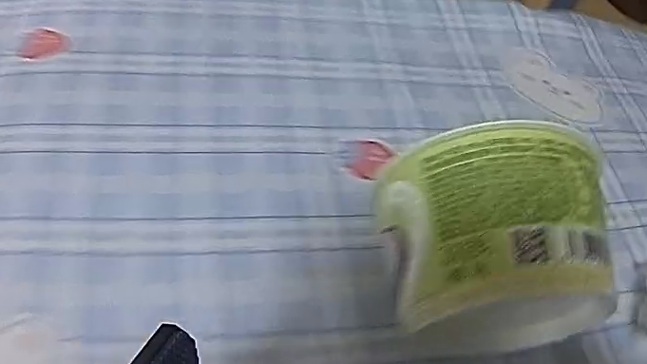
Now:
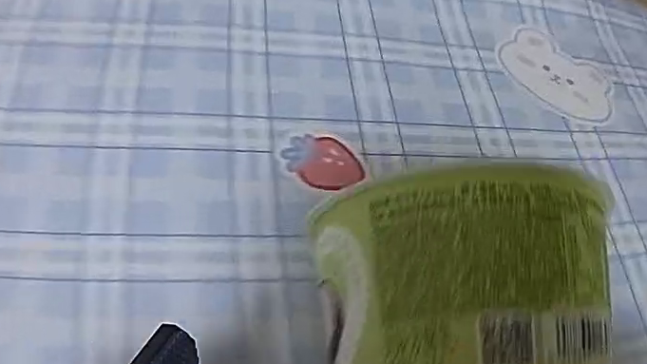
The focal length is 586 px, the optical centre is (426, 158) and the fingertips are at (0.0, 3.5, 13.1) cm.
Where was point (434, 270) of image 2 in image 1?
[473, 199]
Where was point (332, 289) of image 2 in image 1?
[396, 233]
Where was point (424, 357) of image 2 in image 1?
[471, 261]
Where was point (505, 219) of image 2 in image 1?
[523, 161]
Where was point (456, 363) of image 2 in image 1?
[495, 262]
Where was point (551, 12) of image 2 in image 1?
[546, 37]
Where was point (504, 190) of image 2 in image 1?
[521, 142]
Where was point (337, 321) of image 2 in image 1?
[401, 255]
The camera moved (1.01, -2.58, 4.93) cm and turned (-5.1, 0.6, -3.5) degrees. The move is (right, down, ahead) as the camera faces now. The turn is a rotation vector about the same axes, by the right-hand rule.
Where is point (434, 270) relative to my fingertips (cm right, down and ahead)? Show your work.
Same point in image 1: (473, 199)
Lens distortion: small
Without the rotation = (473, 199) rotated by (5.1, -0.6, 3.5) degrees = (466, 149)
Parallax in y = 149 − 270 = -121 px
Pixels from centre = 149 − 158 = -9 px
Depth = (focal length × move down − pixels from centre × move ahead) ÷ parallax = (586 × (-2.58) − (-9) × 4.93) ÷ (-121) = (-1511.88 − (-44.37)) ÷ (-121) = -1467.51 ÷ (-121) = 12.1 cm
Right of the camera = (x − centre x) × depth ÷ focal length = (434 − 426) × 12.1 ÷ 586 = 0.2 cm
Down from the camera = (y − centre y) × depth ÷ focal length = (270 − 158) × 12.1 ÷ 586 = 2.3 cm
Offset = (right, down, depth) − fingertips = (0.2, 2.3, 12.1) − (0.0, 3.5, 13.1) = (0.2, -1.2, -1.0) cm
Between the fingers? maybe
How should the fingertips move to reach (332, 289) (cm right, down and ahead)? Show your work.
Same point in image 1: (396, 233)
Lens distortion: small
Without the rotation = (396, 233) rotated by (5.1, -0.6, 3.5) degrees = (387, 178)
Parallax in y = 178 − 289 = -111 px
Pixels from centre = 178 − 158 = 20 px
Depth = (focal length × move down − pixels from centre × move ahead) ÷ parallax = (586 × (-2.58) − 20 × 4.93) ÷ (-111) = (-1511.88 − 98.6) ÷ (-111) = -1610.48 ÷ (-111) = 14.5 cm
Right of the camera = (x − centre x) × depth ÷ focal length = (332 − 426) × 14.5 ÷ 586 = -2.3 cm
Down from the camera = (y − centre y) × depth ÷ focal length = (289 − 158) × 14.5 ÷ 586 = 3.2 cm
Offset = (right, down, depth) − fingertips = (-2.3, 3.2, 14.5) − (0.0, 3.5, 13.1) = (-2.3, -0.3, 1.4) cm
Between the fingers? maybe
